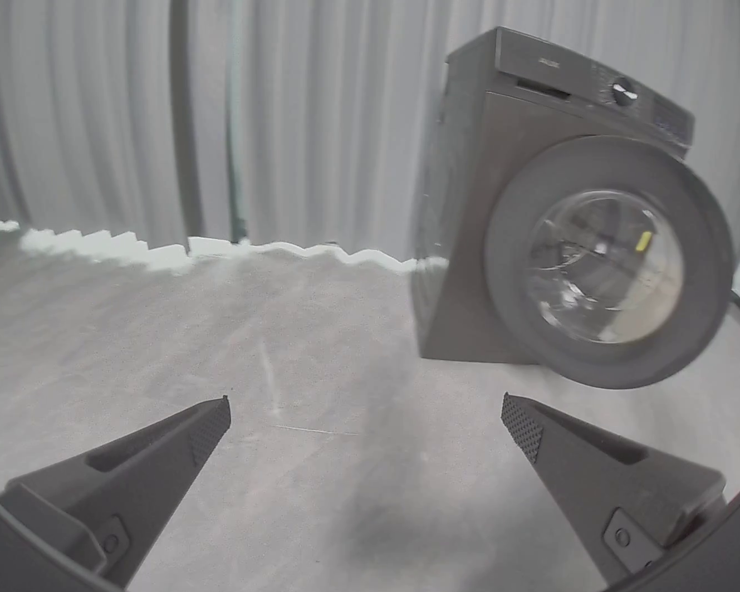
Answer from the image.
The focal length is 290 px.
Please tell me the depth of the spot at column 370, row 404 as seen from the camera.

73 centimetres or so.

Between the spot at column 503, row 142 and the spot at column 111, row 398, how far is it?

Roughly 111 centimetres.

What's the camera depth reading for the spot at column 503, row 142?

47 centimetres, roughly.

